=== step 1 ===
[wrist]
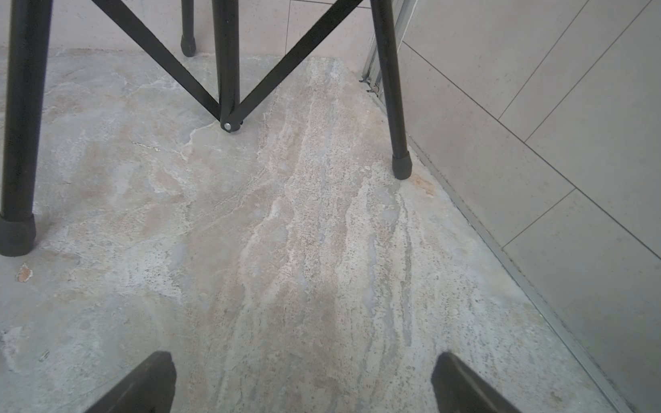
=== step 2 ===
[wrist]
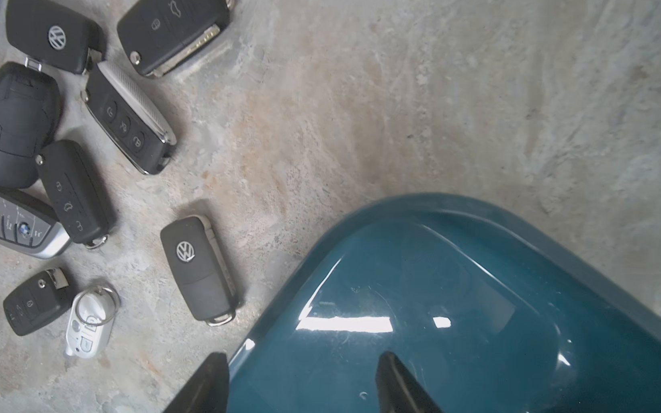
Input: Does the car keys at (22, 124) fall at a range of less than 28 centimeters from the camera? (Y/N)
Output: Y
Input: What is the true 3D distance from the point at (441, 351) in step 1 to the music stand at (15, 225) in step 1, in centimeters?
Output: approximately 27.2 centimeters
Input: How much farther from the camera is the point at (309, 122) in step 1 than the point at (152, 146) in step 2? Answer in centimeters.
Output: 16.8 centimeters
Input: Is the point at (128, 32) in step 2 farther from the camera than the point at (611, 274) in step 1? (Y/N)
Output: N
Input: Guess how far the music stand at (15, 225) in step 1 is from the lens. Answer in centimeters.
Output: approximately 13.8 centimeters
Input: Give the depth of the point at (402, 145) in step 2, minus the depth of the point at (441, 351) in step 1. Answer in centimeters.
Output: -3.2 centimeters
